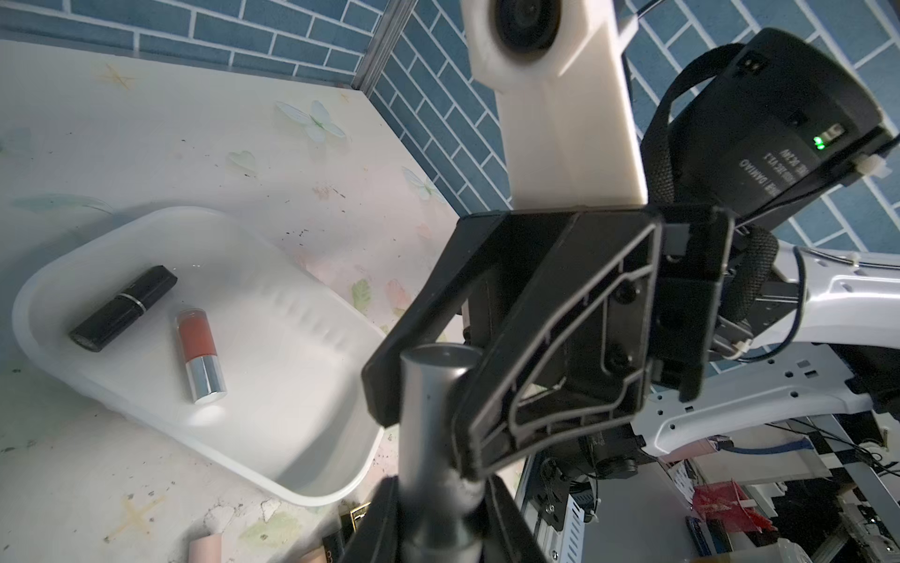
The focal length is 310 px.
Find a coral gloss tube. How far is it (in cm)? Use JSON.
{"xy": [195, 335], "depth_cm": 25.9}
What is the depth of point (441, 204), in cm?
69.6
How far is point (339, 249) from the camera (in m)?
0.438
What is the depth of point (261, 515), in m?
0.252
